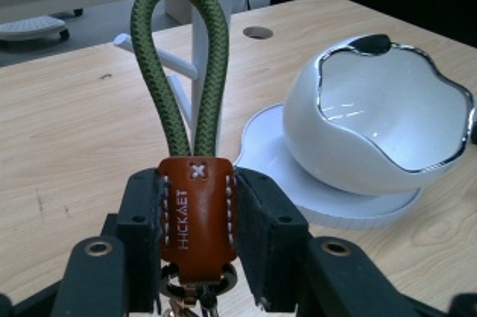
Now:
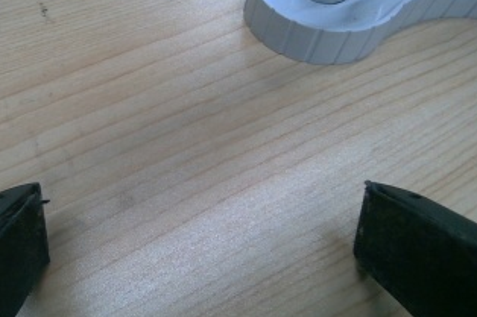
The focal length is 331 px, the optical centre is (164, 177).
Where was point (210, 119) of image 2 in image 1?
hidden
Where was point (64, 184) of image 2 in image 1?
hidden
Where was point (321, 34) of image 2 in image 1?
hidden
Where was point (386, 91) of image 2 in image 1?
hidden
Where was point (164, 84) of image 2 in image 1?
hidden
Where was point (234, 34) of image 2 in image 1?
hidden
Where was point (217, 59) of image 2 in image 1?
hidden
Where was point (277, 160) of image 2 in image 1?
hidden
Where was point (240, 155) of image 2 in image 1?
hidden
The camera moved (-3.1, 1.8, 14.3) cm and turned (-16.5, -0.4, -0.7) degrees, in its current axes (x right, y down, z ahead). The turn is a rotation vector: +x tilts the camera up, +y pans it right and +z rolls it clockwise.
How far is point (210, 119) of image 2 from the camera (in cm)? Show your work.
Match in image 1: hidden, so can't triangulate
Estimated depth ≈ 11.7 cm
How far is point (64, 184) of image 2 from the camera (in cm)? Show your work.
Match in image 1: hidden, so can't triangulate
Estimated depth ≈ 10.7 cm
